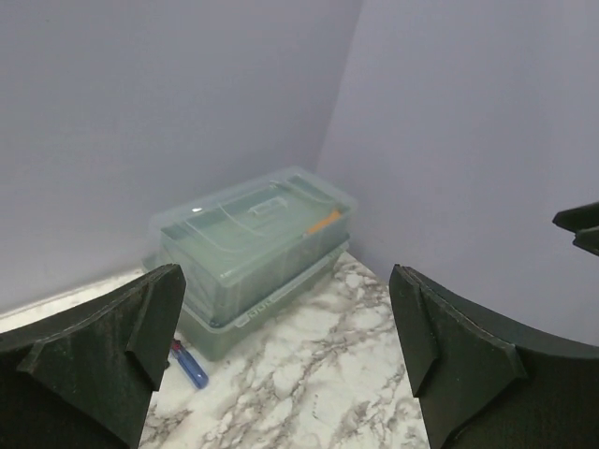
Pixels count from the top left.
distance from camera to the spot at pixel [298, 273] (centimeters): 72.2
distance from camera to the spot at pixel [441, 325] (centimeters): 10.2
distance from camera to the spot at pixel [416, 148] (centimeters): 82.4
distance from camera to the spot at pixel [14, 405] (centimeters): 6.5
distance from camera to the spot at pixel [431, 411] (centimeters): 11.0
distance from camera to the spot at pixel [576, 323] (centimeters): 69.3
